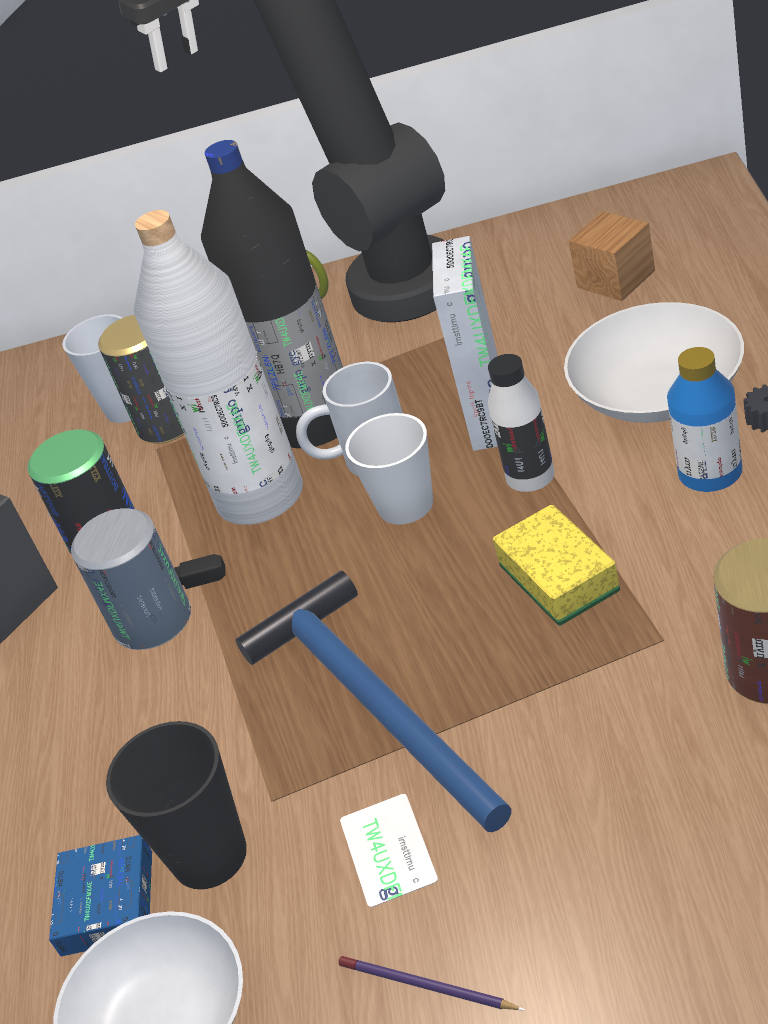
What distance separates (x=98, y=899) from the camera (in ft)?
3.66

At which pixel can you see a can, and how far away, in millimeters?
(76, 480), 1370 millimeters

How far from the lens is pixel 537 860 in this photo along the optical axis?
3.538ft

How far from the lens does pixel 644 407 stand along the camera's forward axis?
1411 millimetres

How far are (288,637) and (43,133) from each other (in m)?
3.13

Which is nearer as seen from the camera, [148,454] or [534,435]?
[534,435]

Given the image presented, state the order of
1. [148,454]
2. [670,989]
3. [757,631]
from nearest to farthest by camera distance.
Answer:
[670,989]
[757,631]
[148,454]

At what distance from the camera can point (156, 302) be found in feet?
4.17

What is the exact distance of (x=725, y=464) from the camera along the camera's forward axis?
4.249 feet

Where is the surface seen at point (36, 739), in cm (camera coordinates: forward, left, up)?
(128.5, 29.6, -19.4)

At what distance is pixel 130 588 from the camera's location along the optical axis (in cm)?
128.1

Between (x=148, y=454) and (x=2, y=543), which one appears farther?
(x=148, y=454)

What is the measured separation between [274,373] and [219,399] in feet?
0.38

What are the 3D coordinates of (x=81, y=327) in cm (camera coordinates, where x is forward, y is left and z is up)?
(157.7, 31.7, 19.3)

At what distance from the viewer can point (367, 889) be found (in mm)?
1093

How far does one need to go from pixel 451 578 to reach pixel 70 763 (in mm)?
358

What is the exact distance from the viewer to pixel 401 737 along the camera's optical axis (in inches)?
45.86

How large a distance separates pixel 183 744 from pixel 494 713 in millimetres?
246
